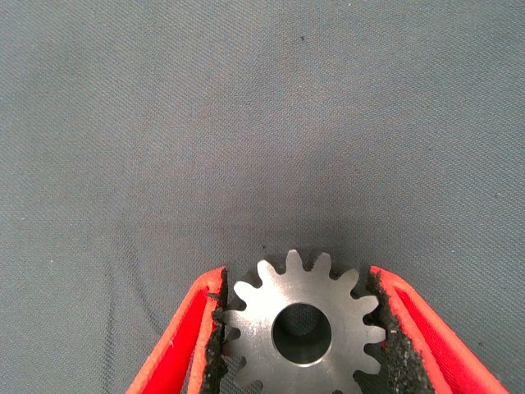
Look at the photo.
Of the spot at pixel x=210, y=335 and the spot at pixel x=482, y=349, the spot at pixel x=210, y=335 is higher.
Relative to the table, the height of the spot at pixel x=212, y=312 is 1.4 in.
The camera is 4.4 in above the table.
